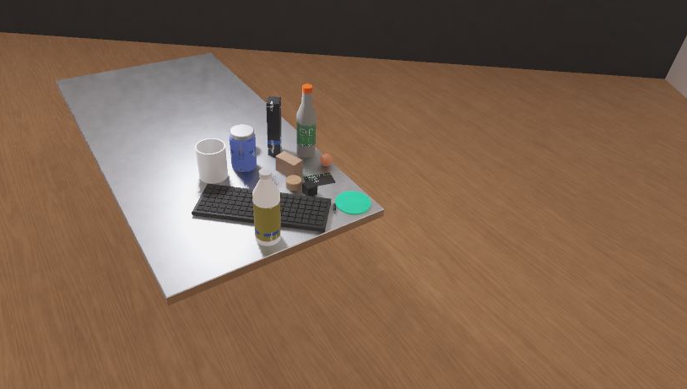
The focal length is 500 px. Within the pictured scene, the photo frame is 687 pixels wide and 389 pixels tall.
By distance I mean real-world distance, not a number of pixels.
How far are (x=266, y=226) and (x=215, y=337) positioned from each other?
39.96 inches

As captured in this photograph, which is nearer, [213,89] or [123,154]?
[123,154]

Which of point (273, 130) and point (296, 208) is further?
point (273, 130)

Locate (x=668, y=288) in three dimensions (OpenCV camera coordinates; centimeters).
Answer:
(157.7, 45.5, 241.5)

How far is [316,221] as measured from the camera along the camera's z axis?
1.314 m

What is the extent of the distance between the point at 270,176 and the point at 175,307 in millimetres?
1244

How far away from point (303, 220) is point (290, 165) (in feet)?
0.712

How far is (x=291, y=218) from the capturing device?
131.1cm

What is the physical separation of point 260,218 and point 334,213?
24.2 centimetres

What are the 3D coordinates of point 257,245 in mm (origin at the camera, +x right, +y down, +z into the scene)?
(-217, 130, 1247)

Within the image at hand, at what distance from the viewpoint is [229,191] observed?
1.384 m

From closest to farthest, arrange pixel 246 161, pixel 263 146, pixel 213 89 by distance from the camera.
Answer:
pixel 246 161 → pixel 263 146 → pixel 213 89

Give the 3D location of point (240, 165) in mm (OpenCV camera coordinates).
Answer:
(-307, -85, 1468)

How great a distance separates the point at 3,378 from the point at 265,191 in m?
1.440

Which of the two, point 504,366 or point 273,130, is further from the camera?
point 504,366

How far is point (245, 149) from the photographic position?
1.435 meters

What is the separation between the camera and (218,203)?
134.0cm

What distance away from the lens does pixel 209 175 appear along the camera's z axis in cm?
141.9

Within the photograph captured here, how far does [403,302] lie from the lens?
7.328 ft

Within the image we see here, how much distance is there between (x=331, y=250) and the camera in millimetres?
2467

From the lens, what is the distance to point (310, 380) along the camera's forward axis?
6.227ft

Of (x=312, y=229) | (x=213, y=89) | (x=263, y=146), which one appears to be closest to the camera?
(x=312, y=229)

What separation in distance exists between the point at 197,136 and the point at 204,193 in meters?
0.336
